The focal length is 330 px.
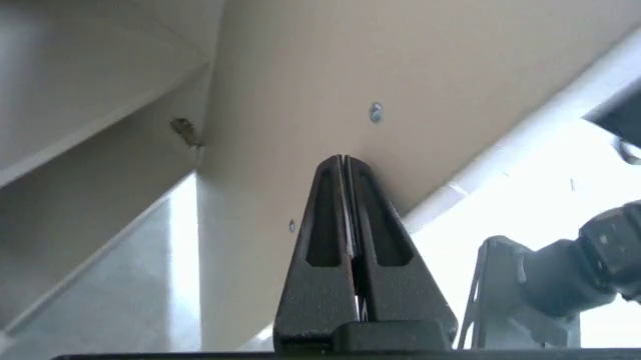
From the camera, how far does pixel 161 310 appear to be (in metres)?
0.636

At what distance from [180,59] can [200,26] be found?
0.052m

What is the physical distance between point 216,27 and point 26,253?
0.428m

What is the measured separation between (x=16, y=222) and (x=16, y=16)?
29.7 centimetres

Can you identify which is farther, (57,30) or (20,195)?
(20,195)

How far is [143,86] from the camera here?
1.299 feet

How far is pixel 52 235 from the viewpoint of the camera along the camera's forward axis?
49.9 centimetres

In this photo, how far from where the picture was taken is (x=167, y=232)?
723 millimetres

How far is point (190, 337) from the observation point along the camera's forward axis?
2.108 ft

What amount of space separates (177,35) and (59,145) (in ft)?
0.741

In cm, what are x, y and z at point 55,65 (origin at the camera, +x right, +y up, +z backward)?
(-28.8, 13.1, -35.5)

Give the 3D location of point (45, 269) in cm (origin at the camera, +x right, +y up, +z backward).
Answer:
(-40.1, -12.6, -47.7)

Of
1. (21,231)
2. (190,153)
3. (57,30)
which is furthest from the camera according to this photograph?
(190,153)

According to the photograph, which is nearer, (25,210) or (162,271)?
(25,210)

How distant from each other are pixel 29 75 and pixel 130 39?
0.124 metres

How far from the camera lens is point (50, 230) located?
50.1 centimetres

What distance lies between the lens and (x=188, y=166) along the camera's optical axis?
64.8cm

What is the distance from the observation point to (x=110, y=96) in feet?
1.211

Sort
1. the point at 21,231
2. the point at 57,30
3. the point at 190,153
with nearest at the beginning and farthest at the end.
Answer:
the point at 57,30
the point at 21,231
the point at 190,153

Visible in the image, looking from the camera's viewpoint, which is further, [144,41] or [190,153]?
[190,153]

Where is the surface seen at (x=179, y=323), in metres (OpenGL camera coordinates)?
(-0.274, -0.277, -0.645)

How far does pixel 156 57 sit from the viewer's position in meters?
0.424

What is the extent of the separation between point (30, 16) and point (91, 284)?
0.460 metres
